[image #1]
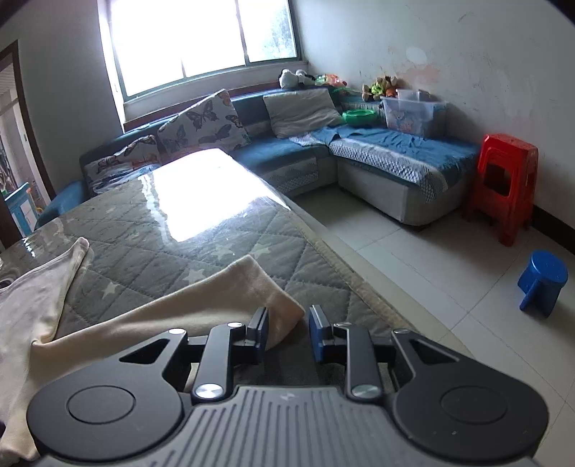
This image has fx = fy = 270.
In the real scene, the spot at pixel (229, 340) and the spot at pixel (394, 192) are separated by 1.37 metres, point to point.
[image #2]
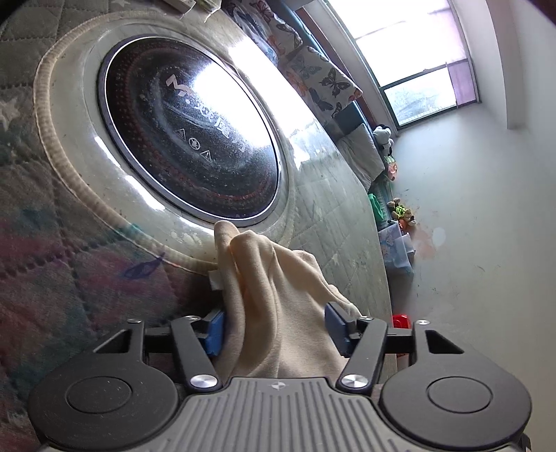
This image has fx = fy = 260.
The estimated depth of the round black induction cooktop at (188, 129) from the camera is 0.19 metres.
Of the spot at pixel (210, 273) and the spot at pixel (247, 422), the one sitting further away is the spot at pixel (210, 273).
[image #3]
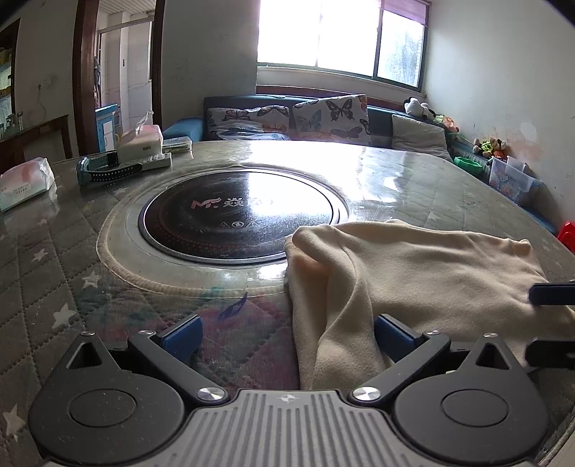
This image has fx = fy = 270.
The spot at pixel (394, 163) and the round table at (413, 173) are 0.05 metres apart.
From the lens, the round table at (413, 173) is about 0.48 metres away.
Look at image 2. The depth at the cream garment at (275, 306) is 0.14 metres.
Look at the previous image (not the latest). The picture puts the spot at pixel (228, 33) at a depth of 0.32 metres.
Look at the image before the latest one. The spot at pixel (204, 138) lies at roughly 0.21 metres from the camera.
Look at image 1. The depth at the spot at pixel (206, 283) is 0.16 metres.
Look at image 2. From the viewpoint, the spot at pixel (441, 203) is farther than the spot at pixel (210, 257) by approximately 2.02 metres.
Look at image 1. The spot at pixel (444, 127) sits 1.43 metres from the camera.
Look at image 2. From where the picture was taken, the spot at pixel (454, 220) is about 2.04 metres away.
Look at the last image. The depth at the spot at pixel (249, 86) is 1.79 metres.
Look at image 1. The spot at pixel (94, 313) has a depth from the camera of 0.20 metres.
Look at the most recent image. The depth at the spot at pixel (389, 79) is 2.50 metres.
